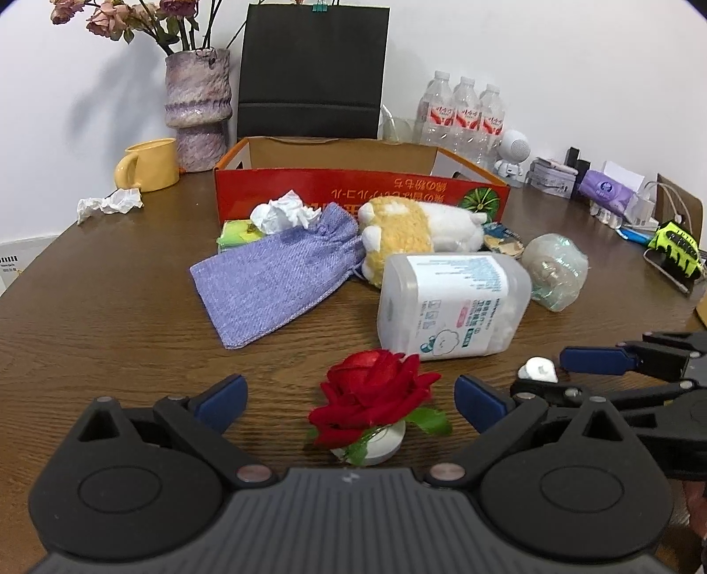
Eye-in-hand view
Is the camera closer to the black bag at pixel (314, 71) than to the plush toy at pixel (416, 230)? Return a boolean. False
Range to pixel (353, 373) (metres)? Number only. 0.138
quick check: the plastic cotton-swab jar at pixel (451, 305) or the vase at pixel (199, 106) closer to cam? plastic cotton-swab jar
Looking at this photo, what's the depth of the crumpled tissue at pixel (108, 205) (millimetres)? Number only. 369
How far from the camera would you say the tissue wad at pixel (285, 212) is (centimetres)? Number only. 25.0
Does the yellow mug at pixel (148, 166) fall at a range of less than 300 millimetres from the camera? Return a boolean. False
